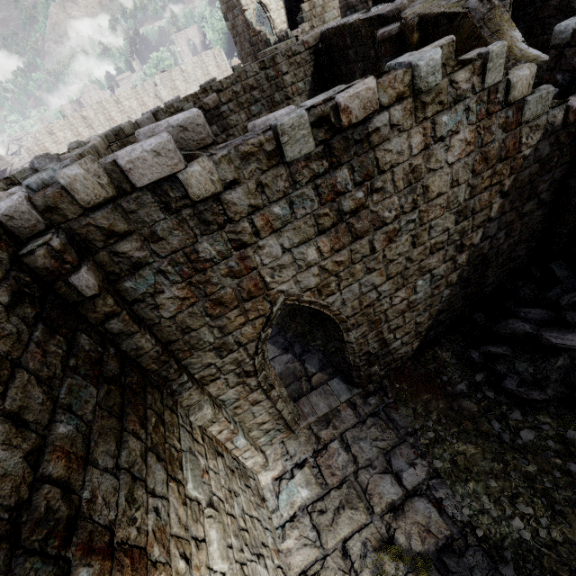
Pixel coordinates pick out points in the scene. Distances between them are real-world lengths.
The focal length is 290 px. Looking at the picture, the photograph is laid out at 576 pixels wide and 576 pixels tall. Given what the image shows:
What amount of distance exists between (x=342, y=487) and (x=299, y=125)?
6893mm

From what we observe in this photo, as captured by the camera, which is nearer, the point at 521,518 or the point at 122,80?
the point at 521,518

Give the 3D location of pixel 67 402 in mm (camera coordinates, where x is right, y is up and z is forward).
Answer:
(-1956, -1020, 2561)

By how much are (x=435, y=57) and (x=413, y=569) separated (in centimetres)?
798

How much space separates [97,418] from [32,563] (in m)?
1.18

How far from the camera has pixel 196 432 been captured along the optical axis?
4.79 m

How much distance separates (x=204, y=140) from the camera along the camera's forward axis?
358 cm

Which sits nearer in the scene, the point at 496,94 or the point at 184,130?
the point at 184,130

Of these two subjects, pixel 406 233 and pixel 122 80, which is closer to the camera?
pixel 406 233

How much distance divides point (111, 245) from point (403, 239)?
453cm

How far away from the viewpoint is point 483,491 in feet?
17.9

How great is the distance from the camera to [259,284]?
4.45m

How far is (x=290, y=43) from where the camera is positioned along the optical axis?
17078 mm

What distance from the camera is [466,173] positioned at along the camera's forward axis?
15.9ft

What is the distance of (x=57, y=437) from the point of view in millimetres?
2293

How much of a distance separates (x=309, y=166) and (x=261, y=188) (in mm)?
705

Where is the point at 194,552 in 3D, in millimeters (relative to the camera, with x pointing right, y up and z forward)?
(-1046, -2967, 3234)

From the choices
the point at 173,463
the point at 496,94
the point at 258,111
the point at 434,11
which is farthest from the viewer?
the point at 258,111

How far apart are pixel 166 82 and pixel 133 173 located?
57.9m

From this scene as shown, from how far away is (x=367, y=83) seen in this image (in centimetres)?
346

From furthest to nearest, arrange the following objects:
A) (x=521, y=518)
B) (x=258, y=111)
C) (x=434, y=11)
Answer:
(x=258, y=111) > (x=434, y=11) > (x=521, y=518)

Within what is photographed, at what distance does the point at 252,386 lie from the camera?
5.63 meters

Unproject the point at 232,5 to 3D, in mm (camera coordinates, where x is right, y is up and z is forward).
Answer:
(-3558, 18140, 18516)
